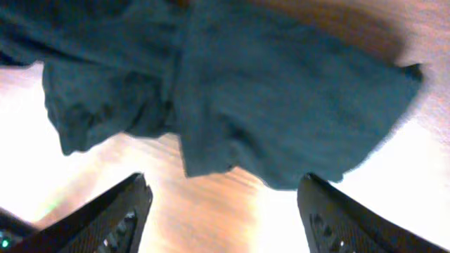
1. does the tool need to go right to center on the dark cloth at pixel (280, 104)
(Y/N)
Y
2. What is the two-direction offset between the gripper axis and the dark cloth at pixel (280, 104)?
right 38 millimeters; up 21 millimeters
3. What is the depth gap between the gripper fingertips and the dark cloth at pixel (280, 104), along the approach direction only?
73 millimeters
